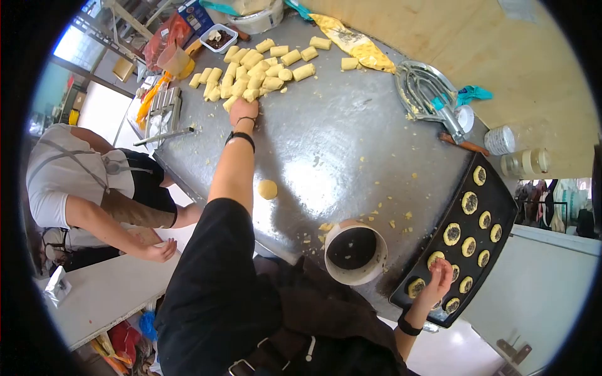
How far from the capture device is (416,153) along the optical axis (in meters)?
0.52

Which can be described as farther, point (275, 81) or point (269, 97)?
point (269, 97)

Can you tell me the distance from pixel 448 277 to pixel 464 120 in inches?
20.33

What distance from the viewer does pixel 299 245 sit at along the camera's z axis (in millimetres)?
537

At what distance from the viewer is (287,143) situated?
53.3 cm

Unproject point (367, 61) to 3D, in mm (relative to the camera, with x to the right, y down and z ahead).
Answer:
(168, -401, 502)

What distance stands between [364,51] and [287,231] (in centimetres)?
62.3

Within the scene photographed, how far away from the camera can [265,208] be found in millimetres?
535

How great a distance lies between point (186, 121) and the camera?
0.56 m

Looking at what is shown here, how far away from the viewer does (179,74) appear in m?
0.51

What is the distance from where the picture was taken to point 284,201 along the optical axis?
54.2 centimetres

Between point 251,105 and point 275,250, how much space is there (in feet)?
1.36

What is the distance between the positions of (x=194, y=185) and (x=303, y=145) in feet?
1.23

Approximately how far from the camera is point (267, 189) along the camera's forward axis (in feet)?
1.70

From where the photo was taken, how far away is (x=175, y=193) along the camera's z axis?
0.87 meters

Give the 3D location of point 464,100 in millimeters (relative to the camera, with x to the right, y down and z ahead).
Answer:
(527, -307, 477)

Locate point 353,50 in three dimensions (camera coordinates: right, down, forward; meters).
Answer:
(0.130, -0.458, 0.514)

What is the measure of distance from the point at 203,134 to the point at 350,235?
22.18 inches

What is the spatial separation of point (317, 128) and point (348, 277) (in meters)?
0.41
